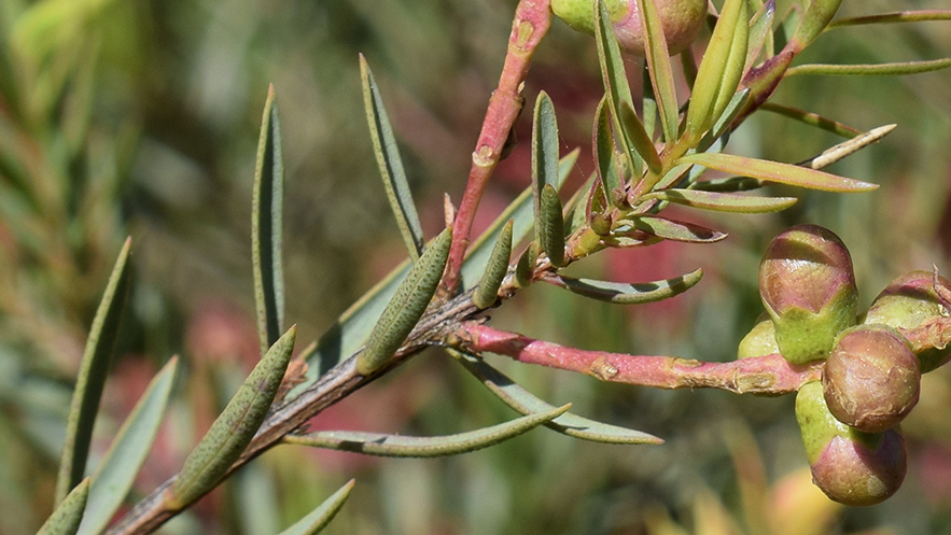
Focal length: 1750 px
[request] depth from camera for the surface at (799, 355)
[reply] 10.7 centimetres
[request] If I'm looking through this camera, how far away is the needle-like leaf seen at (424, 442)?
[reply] 11.3 centimetres
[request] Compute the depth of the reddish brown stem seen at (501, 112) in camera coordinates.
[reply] 11.3 centimetres
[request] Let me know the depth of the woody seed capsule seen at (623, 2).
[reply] 11.0 centimetres
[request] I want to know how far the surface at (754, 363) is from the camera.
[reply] 11.0 centimetres
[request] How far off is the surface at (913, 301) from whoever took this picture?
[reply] 10.8 centimetres
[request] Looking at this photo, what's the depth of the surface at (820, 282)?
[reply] 10.5 centimetres
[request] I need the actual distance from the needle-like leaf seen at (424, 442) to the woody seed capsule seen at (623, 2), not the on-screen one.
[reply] 3.1 centimetres
